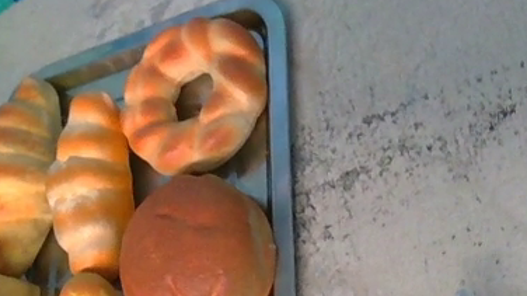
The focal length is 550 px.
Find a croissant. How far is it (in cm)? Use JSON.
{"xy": [89, 183], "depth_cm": 34.5}
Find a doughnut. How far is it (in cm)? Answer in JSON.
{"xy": [216, 48], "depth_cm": 33.4}
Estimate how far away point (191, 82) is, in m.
0.37
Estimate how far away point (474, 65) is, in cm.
28.2
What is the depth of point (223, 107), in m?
0.32
